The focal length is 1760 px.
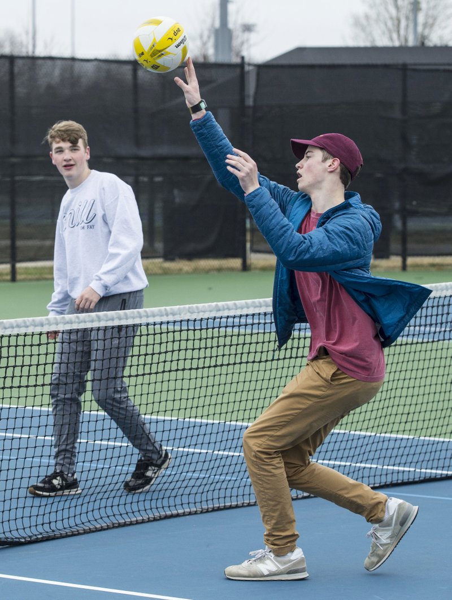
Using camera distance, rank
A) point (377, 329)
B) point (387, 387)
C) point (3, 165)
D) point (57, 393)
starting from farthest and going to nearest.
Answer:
point (3, 165)
point (387, 387)
point (57, 393)
point (377, 329)

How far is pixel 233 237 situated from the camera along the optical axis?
2719cm

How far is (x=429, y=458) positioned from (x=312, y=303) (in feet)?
12.0

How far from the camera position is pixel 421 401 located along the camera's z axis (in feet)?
43.6

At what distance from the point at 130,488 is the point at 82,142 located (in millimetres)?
1859

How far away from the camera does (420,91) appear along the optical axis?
27867 mm

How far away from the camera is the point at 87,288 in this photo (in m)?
8.89

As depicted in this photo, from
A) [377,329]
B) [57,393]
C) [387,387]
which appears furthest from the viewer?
[387,387]

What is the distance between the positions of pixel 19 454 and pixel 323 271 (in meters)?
4.36

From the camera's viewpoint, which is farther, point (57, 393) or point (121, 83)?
point (121, 83)

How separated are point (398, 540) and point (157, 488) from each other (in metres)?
2.51

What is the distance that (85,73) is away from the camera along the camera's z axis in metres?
25.5

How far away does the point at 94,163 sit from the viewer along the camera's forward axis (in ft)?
82.9

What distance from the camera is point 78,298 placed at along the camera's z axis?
8.87 meters

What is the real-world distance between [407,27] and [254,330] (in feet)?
154

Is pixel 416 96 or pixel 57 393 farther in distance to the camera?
pixel 416 96

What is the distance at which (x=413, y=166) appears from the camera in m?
27.6

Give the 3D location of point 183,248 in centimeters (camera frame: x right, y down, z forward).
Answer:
(-65, -78, 2688)

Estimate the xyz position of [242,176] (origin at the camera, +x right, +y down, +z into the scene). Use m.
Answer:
(0.06, -0.46, 6.50)

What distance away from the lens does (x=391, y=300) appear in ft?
22.5

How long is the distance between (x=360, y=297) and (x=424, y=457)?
12.7 ft

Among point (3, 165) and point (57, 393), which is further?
point (3, 165)

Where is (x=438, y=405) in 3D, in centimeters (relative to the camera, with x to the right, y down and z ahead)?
(157, 78, 1302)
